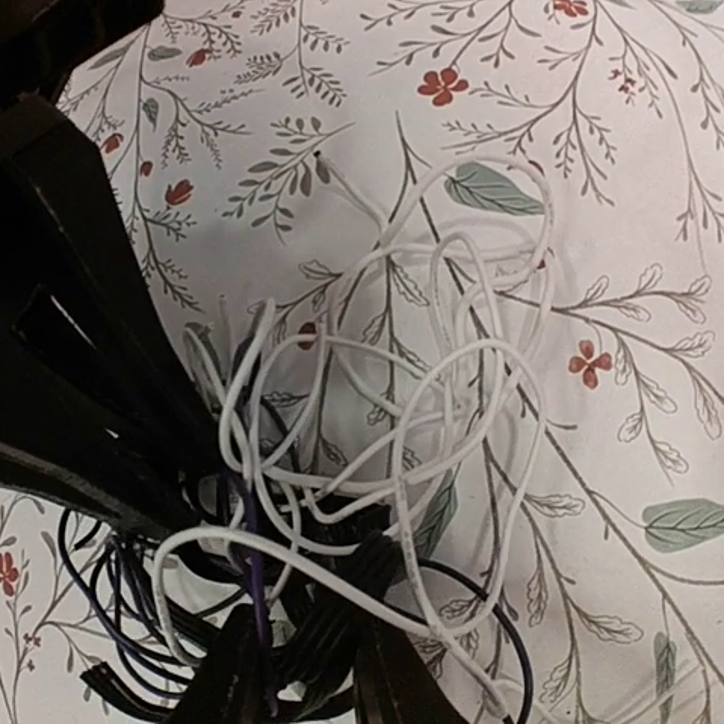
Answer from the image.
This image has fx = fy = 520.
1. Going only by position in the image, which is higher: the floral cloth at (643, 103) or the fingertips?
In the image, the floral cloth at (643, 103) appears higher than the fingertips.
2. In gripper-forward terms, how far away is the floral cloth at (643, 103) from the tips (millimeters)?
About 98 millimeters.
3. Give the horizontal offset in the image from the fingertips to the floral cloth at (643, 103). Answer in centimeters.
11.7 centimeters right to line up with the floral cloth at (643, 103).
